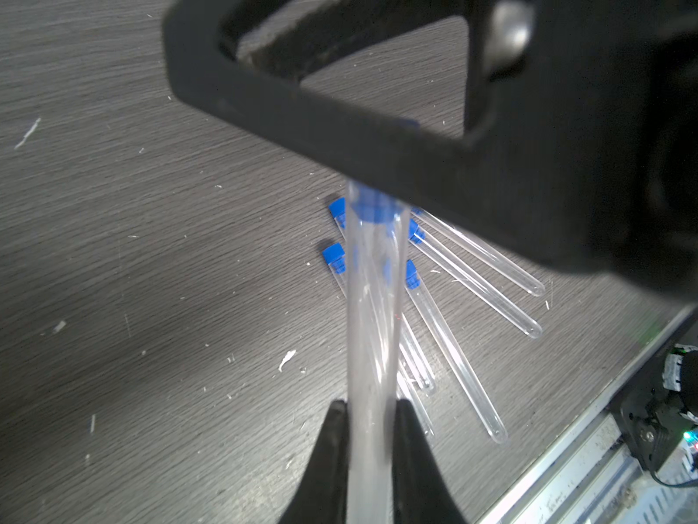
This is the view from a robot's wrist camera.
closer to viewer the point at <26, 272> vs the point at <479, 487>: The point at <26, 272>.
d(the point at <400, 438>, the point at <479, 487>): 22.1 cm.
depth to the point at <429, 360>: 23.6 cm.
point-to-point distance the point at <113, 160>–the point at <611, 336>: 45.7 cm.
